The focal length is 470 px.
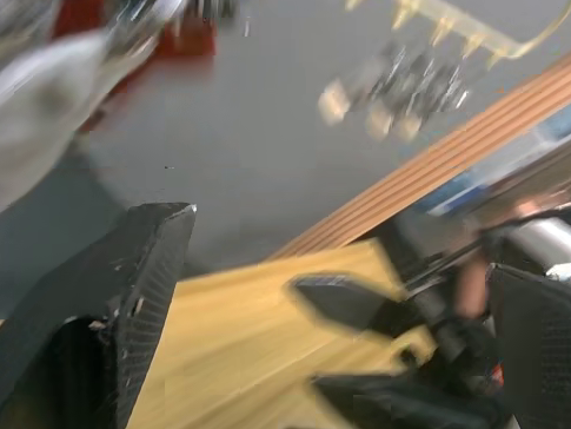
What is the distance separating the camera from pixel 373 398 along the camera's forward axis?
0.159 m

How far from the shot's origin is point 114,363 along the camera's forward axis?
0.066 metres

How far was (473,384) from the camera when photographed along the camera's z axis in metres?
0.189

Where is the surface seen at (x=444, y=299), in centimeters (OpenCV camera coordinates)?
(7.5, 4.0, 21.5)

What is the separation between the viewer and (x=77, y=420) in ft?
0.227

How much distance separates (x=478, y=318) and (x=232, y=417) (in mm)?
223

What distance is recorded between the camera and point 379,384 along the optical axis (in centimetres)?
16.4

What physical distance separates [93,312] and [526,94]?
28.14 inches

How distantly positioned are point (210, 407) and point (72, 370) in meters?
0.309

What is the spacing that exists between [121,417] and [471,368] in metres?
0.164

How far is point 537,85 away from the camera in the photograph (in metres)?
0.637

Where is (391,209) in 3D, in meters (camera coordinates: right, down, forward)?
(0.158, -0.008, 0.689)

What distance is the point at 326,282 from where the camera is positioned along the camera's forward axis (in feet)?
0.762

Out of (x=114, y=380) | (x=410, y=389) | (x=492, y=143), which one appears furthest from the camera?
(x=492, y=143)

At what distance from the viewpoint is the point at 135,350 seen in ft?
0.240

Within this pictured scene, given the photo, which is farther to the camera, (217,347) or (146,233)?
(217,347)

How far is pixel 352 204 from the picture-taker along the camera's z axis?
712mm

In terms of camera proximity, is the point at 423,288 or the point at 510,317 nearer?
the point at 510,317

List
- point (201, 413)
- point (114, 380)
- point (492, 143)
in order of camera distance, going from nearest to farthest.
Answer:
point (114, 380) < point (201, 413) < point (492, 143)

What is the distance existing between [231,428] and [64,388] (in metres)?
0.311

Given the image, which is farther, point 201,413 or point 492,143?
point 492,143

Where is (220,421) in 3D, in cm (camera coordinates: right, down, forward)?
(-4.8, 15.4, 34.5)
